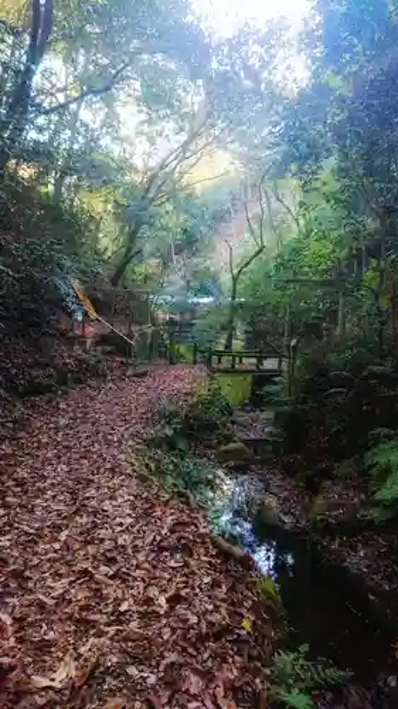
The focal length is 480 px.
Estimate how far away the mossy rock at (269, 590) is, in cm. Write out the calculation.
Opposite edges: (262, 575), (277, 608)
Physical size ≈ 33.9 cm
Apparent size = √((277 − 262)² + (608 − 575)²) = 36 px
Depth = focal length × physical size / apparent size = 480 × 33.9 / 36 = 452.0 cm
